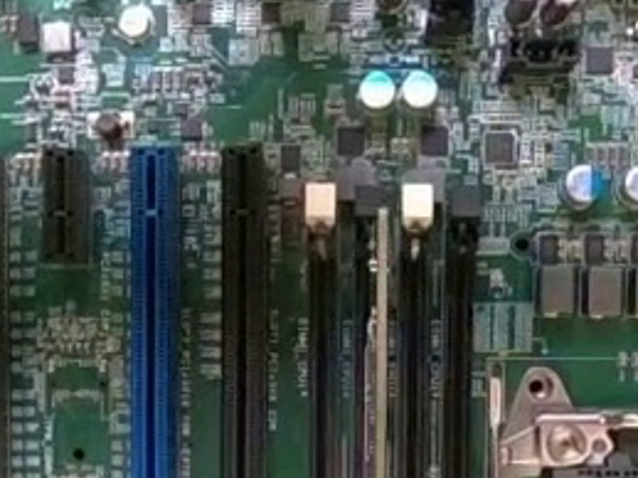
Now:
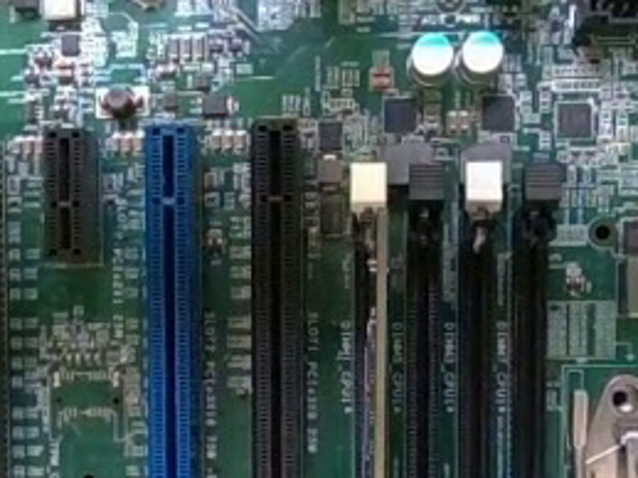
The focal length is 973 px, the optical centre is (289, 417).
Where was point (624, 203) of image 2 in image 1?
[541, 219]
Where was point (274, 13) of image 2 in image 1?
[243, 51]
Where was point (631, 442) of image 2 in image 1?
[544, 423]
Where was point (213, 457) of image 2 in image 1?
[187, 433]
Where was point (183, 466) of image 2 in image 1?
[161, 441]
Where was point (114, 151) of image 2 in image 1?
[103, 168]
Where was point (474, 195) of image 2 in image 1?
[409, 212]
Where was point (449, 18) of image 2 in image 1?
[393, 58]
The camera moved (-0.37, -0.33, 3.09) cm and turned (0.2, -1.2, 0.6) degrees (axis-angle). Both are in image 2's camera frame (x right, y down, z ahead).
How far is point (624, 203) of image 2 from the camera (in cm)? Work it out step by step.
Same point in image 1: (541, 219)
Lens distortion: small
With the camera's turn undone = (541, 219) rotated by (-0.2, 1.2, -0.6) degrees = (561, 219)
Shift in x = 561 − 624 = -63 px
Pixels from centre = 561 − 289 = 272 px
Depth = (focal length × move right − pixels from centre × move ahead) / shift = (973 × (-0.37) − 272 × 3.09) / (-63) = (-360.01 − 840.48) / (-63) = -1200.49 / (-63) = 19.1 cm
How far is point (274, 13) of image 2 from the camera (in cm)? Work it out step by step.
Same point in image 1: (243, 51)
Lens distortion: small
With the camera's turn undone = (243, 51) rotated by (-0.2, 1.2, -0.6) degrees = (260, 56)
Shift in y = 56 − 13 = 43 px
Pixels from centre = 56 − 417 = -361 px
Depth = (focal length × move down − pixels from centre × move ahead) / shift = (973 × (-0.33) − (-361) × 3.09) / 43 = (-321.09 − (-1115.49)) / 43 = 794.4 / 43 = 18.5 cm
